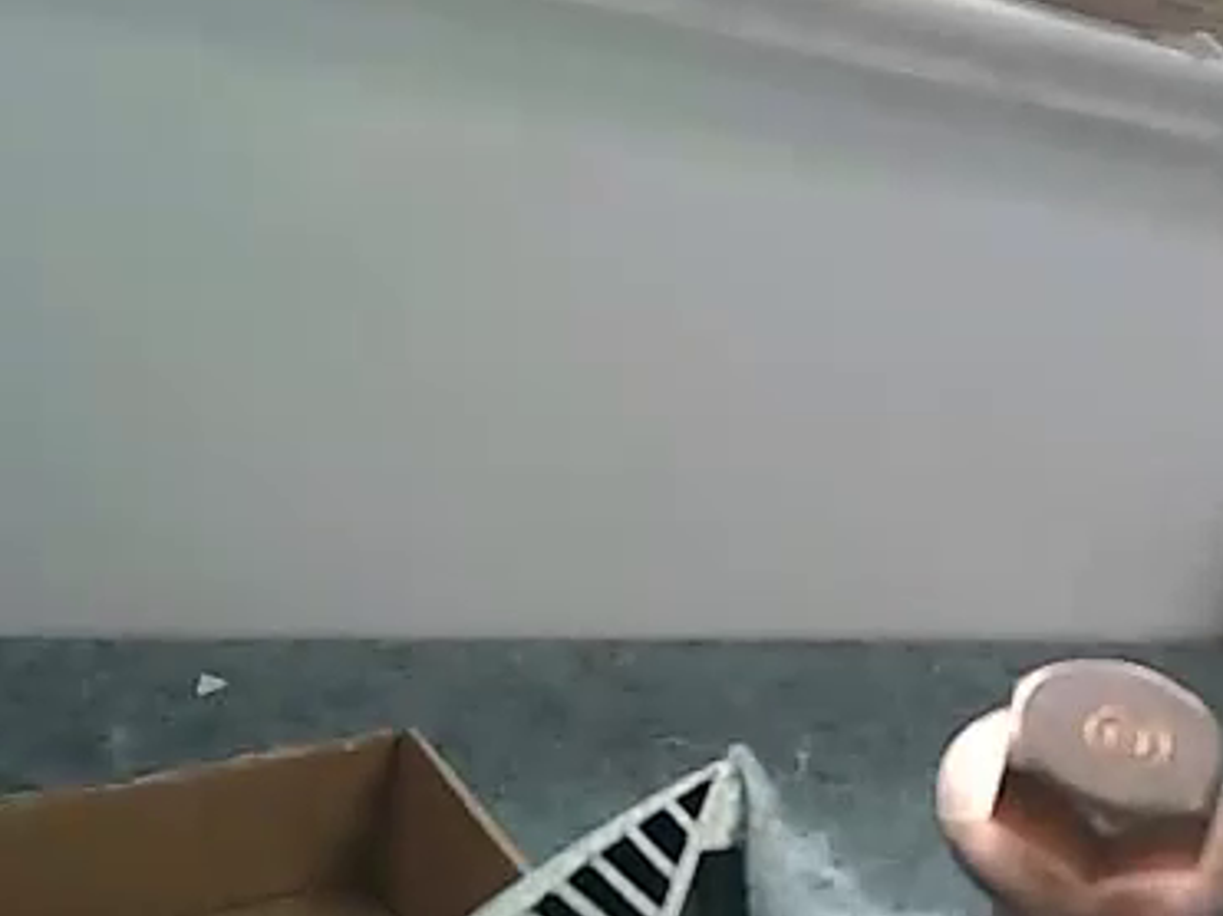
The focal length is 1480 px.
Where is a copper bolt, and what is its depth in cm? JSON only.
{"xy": [1096, 779], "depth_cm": 10.7}
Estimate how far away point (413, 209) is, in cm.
48.0
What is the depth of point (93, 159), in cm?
43.6
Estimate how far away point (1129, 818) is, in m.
0.105
